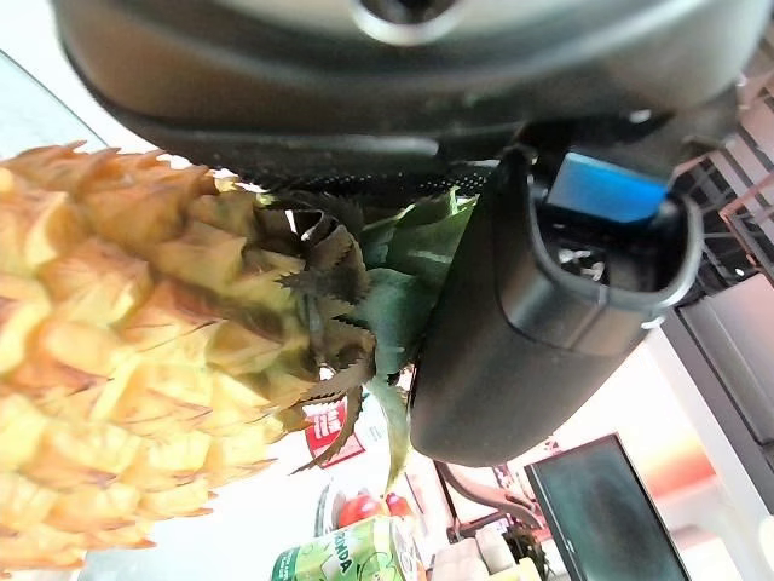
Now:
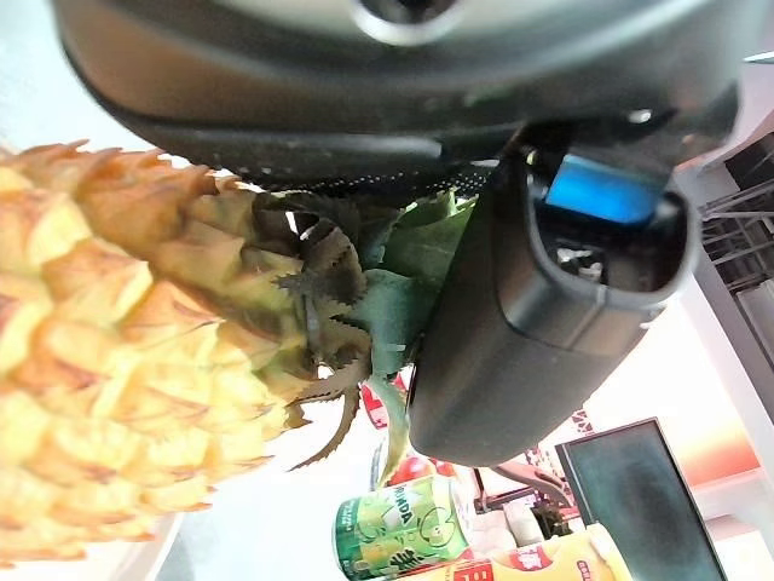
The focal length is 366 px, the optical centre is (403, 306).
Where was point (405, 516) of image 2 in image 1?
[345, 564]
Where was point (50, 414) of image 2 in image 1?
moved
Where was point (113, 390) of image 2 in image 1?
moved
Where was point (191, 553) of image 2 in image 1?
out of view
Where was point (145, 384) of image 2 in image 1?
moved
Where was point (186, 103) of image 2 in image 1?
on the gripper
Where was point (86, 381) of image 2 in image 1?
moved
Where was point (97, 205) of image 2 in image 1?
moved
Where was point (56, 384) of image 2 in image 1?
moved
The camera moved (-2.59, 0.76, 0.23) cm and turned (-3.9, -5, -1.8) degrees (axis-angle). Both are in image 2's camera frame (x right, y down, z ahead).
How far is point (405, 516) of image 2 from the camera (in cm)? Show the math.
Match in image 1: (345, 564)
Lens distortion: small
Without the rotation = (345, 564) rotated by (3.9, 5, 1.8) degrees = (372, 525)
Disparity in x = 372 - 405 = -33 px
Pixels from centre = 372 - 403 = -31 px
Depth = (focal length * move right - pixels from centre * move ahead) / disparity = (366 * (-2.59) - (-31) * 0.23) / (-33) = (-947.94 - (-7.13)) / (-33) = -940.81 / (-33) = 28.5 cm
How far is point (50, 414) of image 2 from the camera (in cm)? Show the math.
Match in image 1: it moved, so can't triangulate
Estimated depth ≈ 6.8 cm
